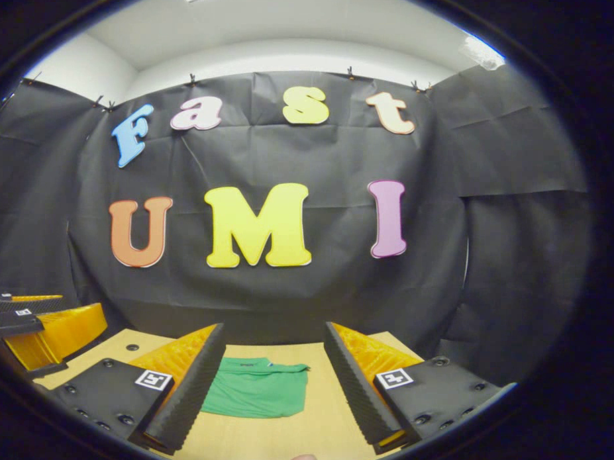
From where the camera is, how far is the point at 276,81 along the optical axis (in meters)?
0.789

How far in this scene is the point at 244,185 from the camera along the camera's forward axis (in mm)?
709

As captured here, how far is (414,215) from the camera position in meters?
0.758

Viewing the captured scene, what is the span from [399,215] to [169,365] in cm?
81.0

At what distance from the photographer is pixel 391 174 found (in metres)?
0.775

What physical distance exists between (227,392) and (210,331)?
480 millimetres

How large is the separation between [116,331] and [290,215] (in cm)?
96.9

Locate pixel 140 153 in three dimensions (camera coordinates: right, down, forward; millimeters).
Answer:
(-691, -386, 645)

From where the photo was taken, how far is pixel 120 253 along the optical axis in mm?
587

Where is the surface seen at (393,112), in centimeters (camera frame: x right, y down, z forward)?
(45.4, -63.8, 82.7)

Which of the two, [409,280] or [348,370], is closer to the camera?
[348,370]

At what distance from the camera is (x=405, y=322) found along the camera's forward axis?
0.738 m

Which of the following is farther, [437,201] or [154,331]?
[437,201]

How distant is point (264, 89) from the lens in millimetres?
774

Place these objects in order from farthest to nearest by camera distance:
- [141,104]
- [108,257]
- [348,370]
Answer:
[141,104], [108,257], [348,370]

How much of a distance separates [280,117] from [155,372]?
0.935 meters

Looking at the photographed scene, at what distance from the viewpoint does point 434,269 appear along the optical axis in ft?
2.450

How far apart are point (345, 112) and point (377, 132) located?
6.70 inches

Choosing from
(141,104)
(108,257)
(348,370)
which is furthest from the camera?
(141,104)

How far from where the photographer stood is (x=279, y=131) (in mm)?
755

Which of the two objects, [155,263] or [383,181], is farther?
[383,181]

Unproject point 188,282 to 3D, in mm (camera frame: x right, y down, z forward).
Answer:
(-408, 213, 639)

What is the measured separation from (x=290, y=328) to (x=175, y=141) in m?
0.947
